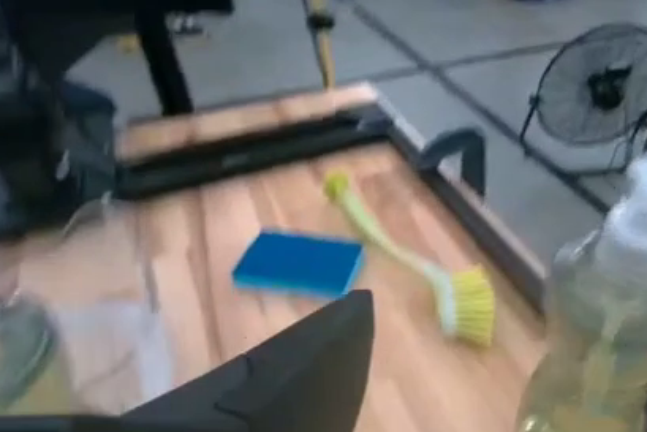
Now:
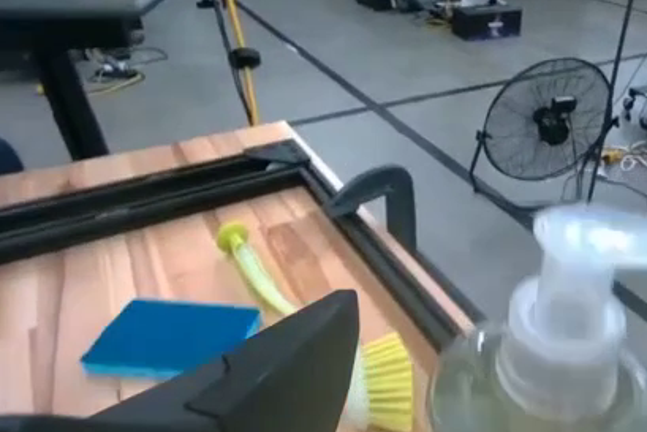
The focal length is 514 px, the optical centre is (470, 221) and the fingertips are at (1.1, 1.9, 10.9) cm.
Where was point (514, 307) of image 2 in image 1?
[609, 219]
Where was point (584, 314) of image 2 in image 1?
out of view
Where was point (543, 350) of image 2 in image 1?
[627, 241]
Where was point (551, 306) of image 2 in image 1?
[635, 216]
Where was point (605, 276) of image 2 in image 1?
out of view
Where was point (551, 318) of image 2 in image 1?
[634, 223]
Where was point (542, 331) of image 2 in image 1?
[628, 229]
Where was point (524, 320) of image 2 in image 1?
[615, 224]
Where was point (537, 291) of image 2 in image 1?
[625, 209]
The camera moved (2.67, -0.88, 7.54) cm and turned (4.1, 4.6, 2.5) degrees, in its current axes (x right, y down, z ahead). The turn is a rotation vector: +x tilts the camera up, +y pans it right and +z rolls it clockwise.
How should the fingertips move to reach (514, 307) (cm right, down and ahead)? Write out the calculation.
In image 1: (609, 219)
Lens distortion: small
Without the rotation = (609, 219) rotated by (-4.1, -4.6, -2.5) degrees = (566, 250)
Shift in y = 250 − 307 = -57 px
Pixels from centre = 250 − 221 = 29 px
Depth = (focal length × move down − pixels from centre × move ahead) / shift = (514 × (-0.88) − 29 × 7.54) / (-57) = (-452.32 − 218.66) / (-57) = -670.98 / (-57) = 11.8 cm
Right of the camera = (x − centre x) × depth / focal length = (514 − 470) × 11.8 / 514 = 1.0 cm
Down from the camera = (y − centre y) × depth / focal length = (307 − 221) × 11.8 / 514 = 2.0 cm
Offset = (right, down, depth) − fingertips = (1.0, 2.0, 11.8) − (1.1, 1.9, 10.9) = (-0.1, 0.1, 0.9) cm
Between the fingers? maybe
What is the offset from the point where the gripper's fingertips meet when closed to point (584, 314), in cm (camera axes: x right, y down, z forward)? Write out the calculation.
In image 1: out of view, so can't triangulate
Depth by eye ≈ 10.8 cm
Right of the camera = (x − centre x) × depth / focal length = (584 − 470) × 10.8 / 514 = 2.4 cm
Down from the camera = (y − centre y) × depth / focal length = (314 − 221) × 10.8 / 514 = 2.0 cm
Offset = (right, down, depth) − fingertips = (2.4, 2.0, 10.8) − (1.1, 1.9, 10.9) = (1.3, 0.1, -0.1) cm
Between the fingers? yes
